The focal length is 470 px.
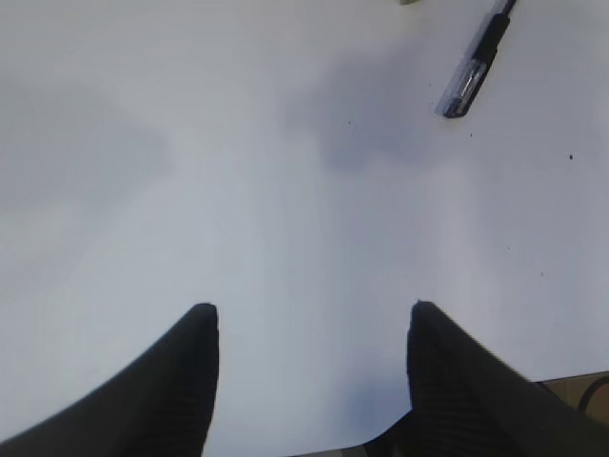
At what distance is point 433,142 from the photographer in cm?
29.2

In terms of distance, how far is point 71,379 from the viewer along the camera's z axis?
27.7 centimetres

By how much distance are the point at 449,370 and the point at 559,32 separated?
28.4cm

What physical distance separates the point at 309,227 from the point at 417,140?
0.086 metres

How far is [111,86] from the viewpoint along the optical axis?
26.7 centimetres

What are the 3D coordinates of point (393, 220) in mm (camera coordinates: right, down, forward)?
(56, 4, 293)

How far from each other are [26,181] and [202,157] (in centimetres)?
9.8

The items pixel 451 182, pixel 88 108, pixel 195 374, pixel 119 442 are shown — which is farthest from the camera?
pixel 451 182

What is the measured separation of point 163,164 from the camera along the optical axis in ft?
0.897

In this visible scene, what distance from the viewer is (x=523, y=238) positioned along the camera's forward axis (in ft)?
1.000

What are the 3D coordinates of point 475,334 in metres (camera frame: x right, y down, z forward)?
(0.111, 0.079, 0.306)

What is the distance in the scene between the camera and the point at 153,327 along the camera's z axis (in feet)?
0.920

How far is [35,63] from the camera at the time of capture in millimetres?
261

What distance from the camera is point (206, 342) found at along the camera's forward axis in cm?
10.5

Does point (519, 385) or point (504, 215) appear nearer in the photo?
point (519, 385)

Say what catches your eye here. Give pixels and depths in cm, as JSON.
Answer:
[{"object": "pen", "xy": [475, 67], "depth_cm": 28.4}]

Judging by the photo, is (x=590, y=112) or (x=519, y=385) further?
(x=590, y=112)

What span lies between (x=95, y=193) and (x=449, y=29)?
0.232m
